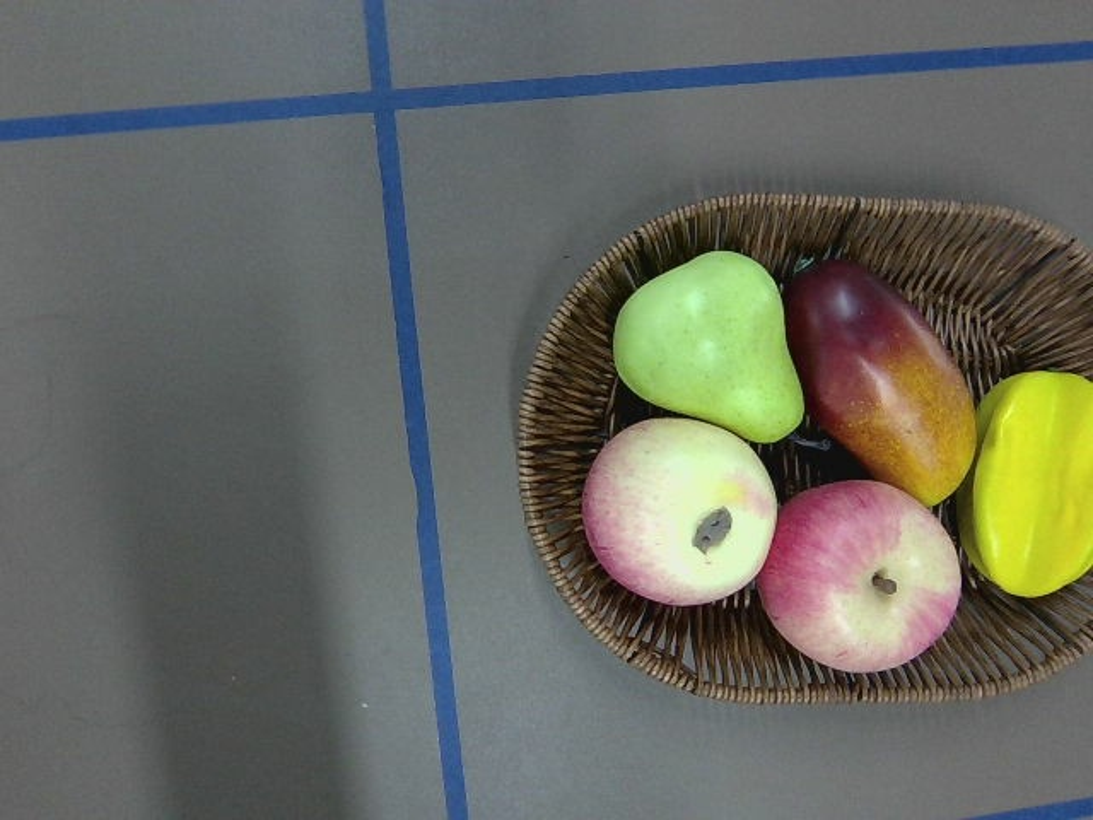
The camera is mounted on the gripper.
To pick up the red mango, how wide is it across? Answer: 63 mm
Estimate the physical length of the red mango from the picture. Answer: 113 mm
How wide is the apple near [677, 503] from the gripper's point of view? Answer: 80 mm
